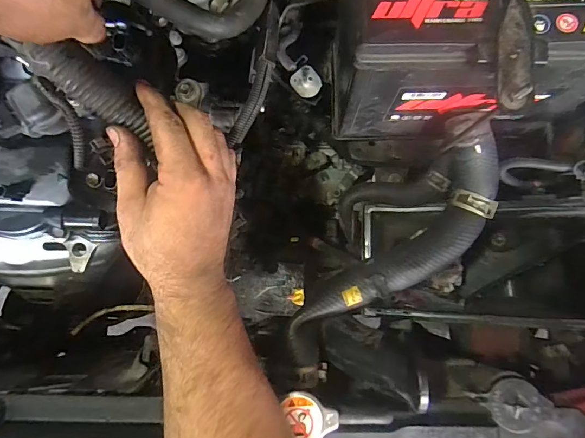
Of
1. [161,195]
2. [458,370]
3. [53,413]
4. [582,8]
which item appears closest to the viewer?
[161,195]

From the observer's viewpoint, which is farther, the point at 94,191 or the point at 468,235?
the point at 468,235

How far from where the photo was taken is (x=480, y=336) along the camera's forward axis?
1.720 ft

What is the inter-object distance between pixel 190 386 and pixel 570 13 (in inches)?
14.54

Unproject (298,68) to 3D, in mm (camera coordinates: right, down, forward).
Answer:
(7, -194, 493)

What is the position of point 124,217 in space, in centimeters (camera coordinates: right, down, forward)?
(-11.0, -0.2, 26.1)

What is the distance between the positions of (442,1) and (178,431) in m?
0.345

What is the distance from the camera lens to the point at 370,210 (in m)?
0.464

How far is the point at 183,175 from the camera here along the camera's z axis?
0.800 ft

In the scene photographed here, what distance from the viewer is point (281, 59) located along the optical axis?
49.4 centimetres

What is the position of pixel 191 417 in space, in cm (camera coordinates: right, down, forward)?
(-6.3, 12.3, 25.8)

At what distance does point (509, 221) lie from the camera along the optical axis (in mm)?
534

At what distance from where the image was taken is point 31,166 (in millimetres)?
324

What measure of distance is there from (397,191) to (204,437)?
0.303 m

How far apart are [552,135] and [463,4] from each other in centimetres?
25.4

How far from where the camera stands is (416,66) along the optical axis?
296 millimetres

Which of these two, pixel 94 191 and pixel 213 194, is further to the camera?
pixel 94 191

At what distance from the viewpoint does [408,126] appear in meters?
0.431

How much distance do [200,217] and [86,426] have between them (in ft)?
0.734

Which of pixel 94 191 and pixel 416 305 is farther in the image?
pixel 416 305

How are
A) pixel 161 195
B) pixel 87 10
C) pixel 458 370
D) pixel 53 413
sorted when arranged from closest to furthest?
pixel 87 10 < pixel 161 195 < pixel 53 413 < pixel 458 370

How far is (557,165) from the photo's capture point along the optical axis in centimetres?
38.3

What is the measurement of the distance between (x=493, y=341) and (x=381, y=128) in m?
0.305
